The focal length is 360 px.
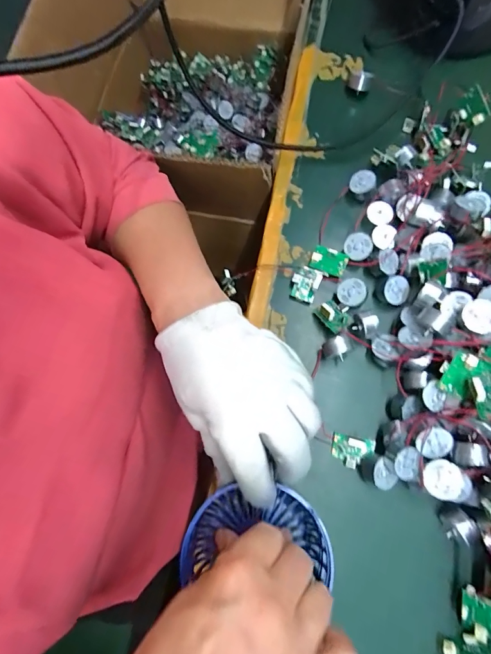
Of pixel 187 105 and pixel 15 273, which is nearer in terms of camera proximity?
pixel 15 273

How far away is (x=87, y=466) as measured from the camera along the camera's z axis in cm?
22.9

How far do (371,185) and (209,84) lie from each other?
1.383 ft

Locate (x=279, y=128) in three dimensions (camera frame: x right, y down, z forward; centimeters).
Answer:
(3.4, -20.1, 36.1)

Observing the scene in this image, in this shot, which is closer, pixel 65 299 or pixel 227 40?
pixel 65 299

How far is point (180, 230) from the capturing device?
0.282m

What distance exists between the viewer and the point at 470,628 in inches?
9.30

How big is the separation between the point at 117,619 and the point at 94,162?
48.4 centimetres

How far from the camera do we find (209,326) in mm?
216

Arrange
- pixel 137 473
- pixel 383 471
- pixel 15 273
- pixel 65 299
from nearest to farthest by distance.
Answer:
pixel 15 273, pixel 65 299, pixel 383 471, pixel 137 473

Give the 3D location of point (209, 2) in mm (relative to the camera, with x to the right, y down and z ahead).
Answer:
(-60, -536, 592)

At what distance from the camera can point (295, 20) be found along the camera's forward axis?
0.561m

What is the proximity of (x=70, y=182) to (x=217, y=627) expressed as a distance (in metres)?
0.259

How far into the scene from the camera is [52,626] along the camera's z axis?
218 mm

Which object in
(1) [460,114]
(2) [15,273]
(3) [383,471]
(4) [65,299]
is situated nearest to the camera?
(2) [15,273]

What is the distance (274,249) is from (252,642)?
27.2 centimetres

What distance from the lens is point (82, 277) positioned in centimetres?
22.3

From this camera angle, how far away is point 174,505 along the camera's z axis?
33.3 centimetres

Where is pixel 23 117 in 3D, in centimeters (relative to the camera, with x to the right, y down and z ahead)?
(-13.2, -12.4, 21.2)

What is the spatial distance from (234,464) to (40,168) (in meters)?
0.206

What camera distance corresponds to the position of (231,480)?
0.731 ft

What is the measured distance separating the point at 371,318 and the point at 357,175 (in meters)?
0.143

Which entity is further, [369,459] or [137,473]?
[137,473]
